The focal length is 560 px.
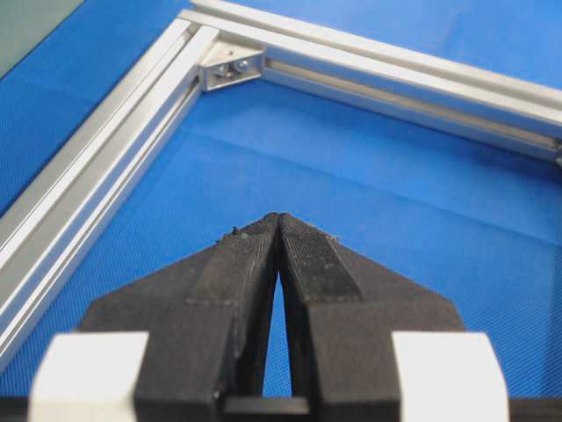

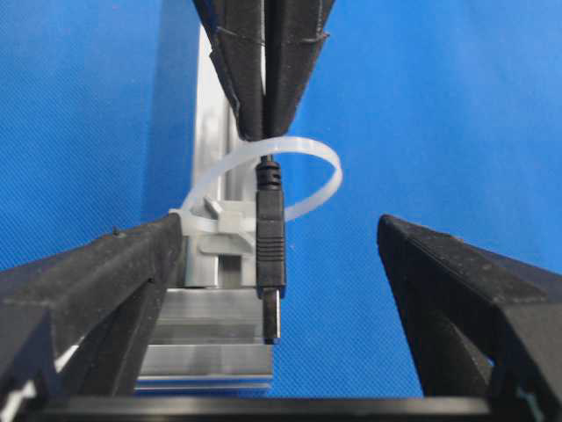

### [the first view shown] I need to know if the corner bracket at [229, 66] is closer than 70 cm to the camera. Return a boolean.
true

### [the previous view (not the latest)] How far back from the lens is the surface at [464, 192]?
Looking through the camera, the surface at [464, 192] is about 29.4 cm away.

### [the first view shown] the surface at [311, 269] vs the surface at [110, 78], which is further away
Of the surface at [311, 269] and the surface at [110, 78], the camera is farther from the surface at [110, 78].

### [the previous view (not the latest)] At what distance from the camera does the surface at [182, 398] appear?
The range from the camera to the surface at [182, 398] is 6.0 cm.

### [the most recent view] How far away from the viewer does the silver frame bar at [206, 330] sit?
From the lens, the silver frame bar at [206, 330] is about 17.7 cm away.

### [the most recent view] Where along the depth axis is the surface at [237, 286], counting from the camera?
Relative to the camera, the surface at [237, 286] sits at a depth of 18.5 cm.

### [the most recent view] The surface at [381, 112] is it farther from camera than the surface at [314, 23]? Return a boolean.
true

